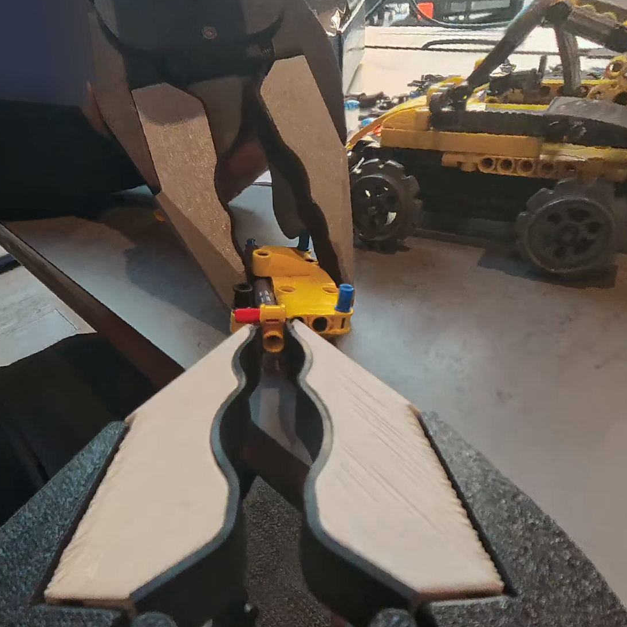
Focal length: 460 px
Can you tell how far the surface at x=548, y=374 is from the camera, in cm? Maybe 16.1 cm.
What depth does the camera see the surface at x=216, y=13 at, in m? Estimated at 0.193 m.
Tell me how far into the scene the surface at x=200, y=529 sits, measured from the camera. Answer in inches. The depth is 2.6 in.
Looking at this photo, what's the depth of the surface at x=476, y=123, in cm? About 21.9 cm.
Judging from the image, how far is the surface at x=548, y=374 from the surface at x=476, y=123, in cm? Just about 11.7 cm.
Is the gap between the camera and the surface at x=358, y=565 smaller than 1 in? no
